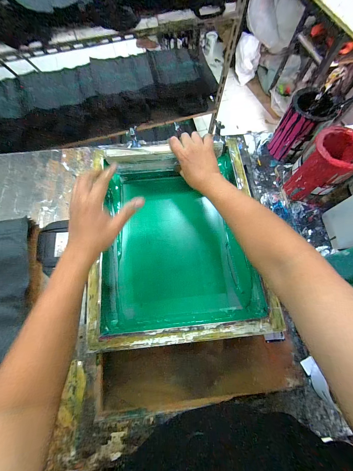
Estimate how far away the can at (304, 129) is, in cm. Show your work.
Opposite edges: (326, 92), (280, 163)
Real size ≈ 22.4 cm
Size in the image = √((326 - 280)² + (163 - 92)²) = 85 px
Focal length ≈ 200 px
Distance from the camera = focal length × real size / size in the image = 200 × 22.4 / 85 = 52.7 cm
